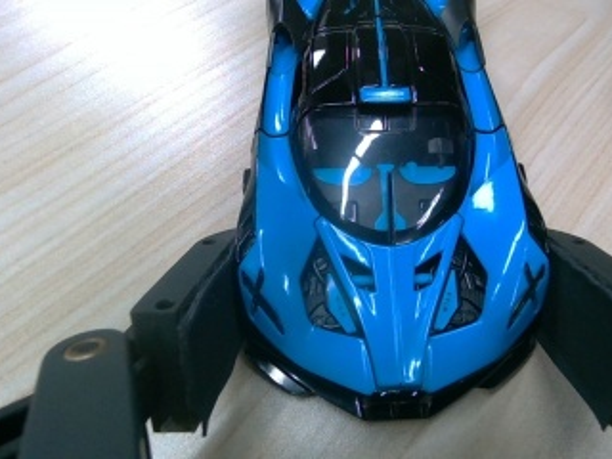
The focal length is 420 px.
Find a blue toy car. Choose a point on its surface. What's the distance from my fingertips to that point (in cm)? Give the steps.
Where the fingertips would meet: at (383, 257), depth ≈ 11.4 cm
Blue toy car: at (391, 247), depth ≈ 7.9 cm
Ahead = object depth - fingertip depth = 7.9 - 11.4 = -3.5 cm
Right of the fingertips ≈ -0.1 cm
Down from the fingertips ≈ -0.4 cm
Total distance = sqrt(ahead^2 + right^2 + down^2) = sqrt((-3.5)^2 + (-0.1)^2 + (-0.4)^2) = 3.5 cm
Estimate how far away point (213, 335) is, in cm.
7.2
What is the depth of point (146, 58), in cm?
15.4
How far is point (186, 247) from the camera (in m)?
0.115
